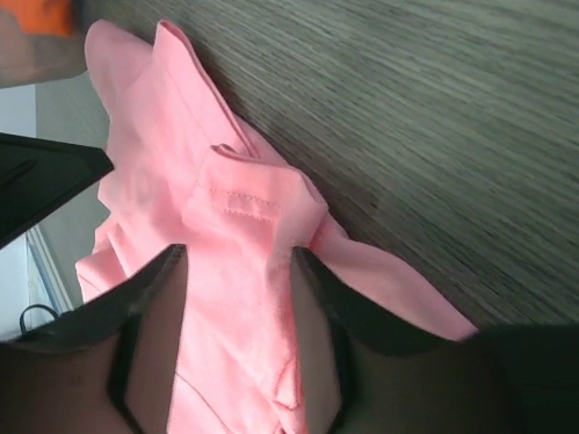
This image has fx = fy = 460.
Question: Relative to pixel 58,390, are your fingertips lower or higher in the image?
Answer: higher

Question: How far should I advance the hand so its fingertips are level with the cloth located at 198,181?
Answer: about 3.6 centimetres

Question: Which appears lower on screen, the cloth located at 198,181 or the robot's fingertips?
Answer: the robot's fingertips

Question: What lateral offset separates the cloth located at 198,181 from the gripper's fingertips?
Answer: left 1.5 centimetres

